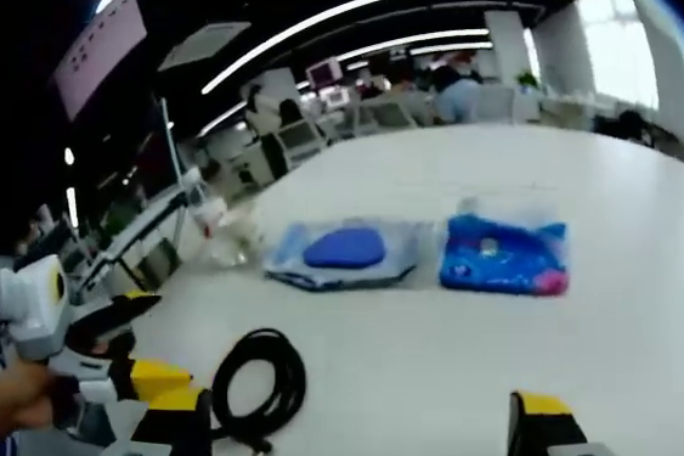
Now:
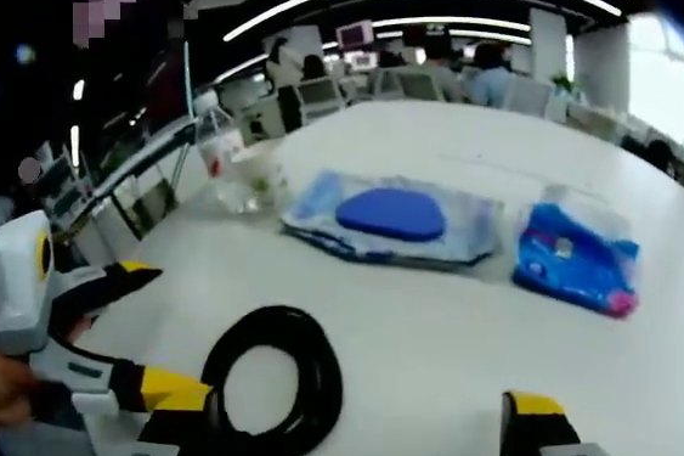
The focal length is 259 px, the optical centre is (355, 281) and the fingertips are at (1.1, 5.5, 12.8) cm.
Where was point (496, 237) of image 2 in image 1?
[419, 252]
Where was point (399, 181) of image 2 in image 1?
[355, 221]
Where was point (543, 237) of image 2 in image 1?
[468, 242]
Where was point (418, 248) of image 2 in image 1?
[362, 273]
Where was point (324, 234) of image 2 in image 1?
[293, 273]
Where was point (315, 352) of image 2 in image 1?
[287, 358]
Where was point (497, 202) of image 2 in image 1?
[428, 222]
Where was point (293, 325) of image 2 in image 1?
[271, 341]
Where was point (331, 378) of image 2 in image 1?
[298, 373]
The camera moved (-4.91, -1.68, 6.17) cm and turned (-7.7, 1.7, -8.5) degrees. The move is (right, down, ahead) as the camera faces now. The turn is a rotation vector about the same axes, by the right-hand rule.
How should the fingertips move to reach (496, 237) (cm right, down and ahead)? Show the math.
In image 1: (419, 252)
Lens distortion: too large to triangulate
Estimated depth ≈ 17.9 cm
Right of the camera ≈ 11.0 cm
Down from the camera ≈ -3.4 cm
Offset = (right, down, depth) − fingertips = (11.0, -3.4, 17.9) − (1.1, 5.5, 12.8) = (9.9, -8.9, 5.1) cm
Between the fingers? no
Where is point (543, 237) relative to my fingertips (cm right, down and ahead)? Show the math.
In image 1: (468, 242)
Lens distortion: too large to triangulate
Estimated depth ≈ 17.5 cm
Right of the camera ≈ 16.0 cm
Down from the camera ≈ -3.7 cm
Offset = (right, down, depth) − fingertips = (16.0, -3.7, 17.5) − (1.1, 5.5, 12.8) = (14.9, -9.2, 4.7) cm
Between the fingers? no
